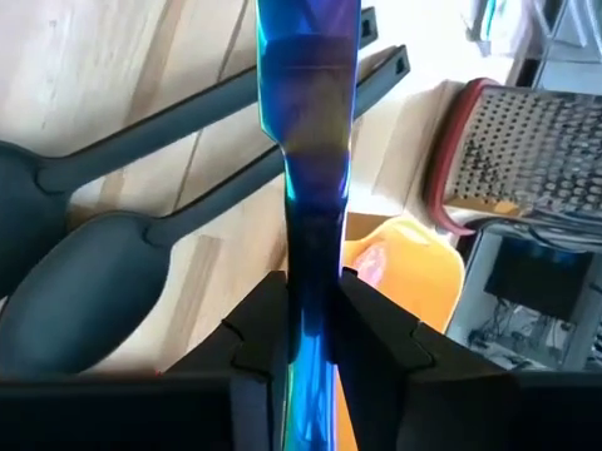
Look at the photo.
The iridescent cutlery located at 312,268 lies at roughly 9.2 cm from the camera.
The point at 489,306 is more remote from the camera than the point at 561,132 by 272.7 cm.
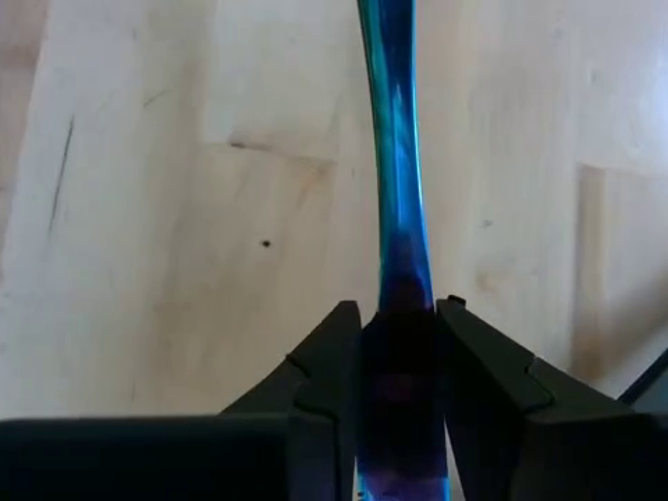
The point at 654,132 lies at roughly 16.3 cm from the camera.
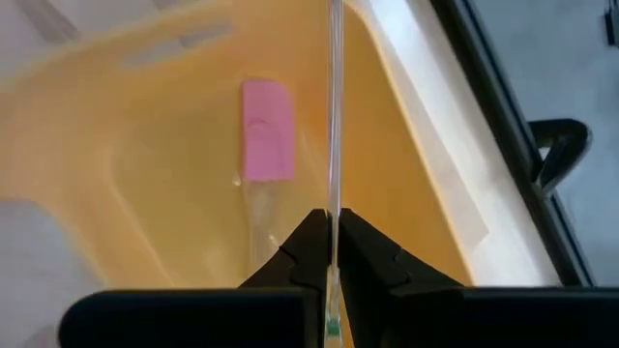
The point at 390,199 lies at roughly 22.1 cm from the camera.
